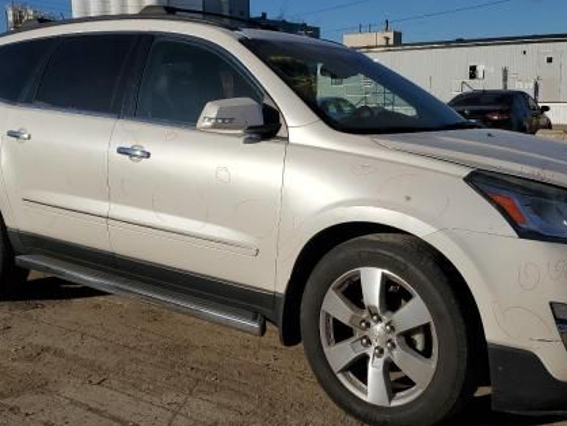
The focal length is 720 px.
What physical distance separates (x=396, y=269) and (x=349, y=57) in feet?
6.43

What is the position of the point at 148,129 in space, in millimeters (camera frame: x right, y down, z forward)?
(-725, -448, 3884)

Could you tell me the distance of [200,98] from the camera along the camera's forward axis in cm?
384

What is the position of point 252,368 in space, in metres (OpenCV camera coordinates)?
(-0.16, 0.84, 3.86)

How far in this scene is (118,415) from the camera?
10.7 ft

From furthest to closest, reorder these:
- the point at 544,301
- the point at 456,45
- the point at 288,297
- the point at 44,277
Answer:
the point at 456,45
the point at 44,277
the point at 288,297
the point at 544,301

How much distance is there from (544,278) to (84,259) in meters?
2.72

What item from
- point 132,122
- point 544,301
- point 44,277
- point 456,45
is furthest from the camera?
point 456,45

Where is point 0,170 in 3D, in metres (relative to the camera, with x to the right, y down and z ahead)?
(-1.81, -0.27, 4.66)

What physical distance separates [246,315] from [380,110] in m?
1.35

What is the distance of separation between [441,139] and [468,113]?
11.7 m

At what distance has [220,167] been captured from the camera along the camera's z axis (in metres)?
3.53

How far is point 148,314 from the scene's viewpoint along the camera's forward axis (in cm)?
478

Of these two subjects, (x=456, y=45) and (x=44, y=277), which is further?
(x=456, y=45)

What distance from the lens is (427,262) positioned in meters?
2.88

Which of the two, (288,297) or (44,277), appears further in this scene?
(44,277)

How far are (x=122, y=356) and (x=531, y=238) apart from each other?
2.36 meters

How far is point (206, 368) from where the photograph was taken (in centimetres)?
385

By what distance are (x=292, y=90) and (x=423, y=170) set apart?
2.98ft

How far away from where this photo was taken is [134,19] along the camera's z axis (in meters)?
4.31

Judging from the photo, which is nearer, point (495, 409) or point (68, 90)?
point (495, 409)

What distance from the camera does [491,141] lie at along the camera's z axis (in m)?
3.52

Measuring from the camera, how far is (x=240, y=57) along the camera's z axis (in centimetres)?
371
